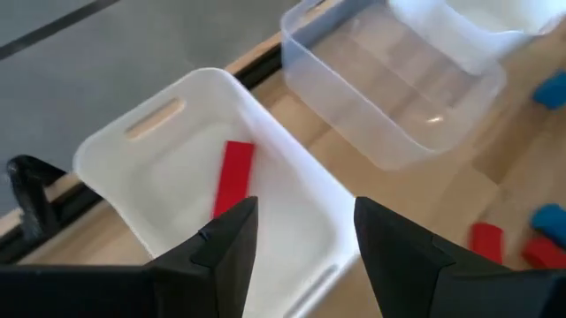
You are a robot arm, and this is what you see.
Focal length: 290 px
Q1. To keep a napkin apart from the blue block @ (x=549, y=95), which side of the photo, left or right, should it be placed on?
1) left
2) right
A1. 1

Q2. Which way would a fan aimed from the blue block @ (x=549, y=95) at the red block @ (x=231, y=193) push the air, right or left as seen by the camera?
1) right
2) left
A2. 2

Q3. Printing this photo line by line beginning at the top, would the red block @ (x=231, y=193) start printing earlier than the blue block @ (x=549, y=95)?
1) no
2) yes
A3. 1

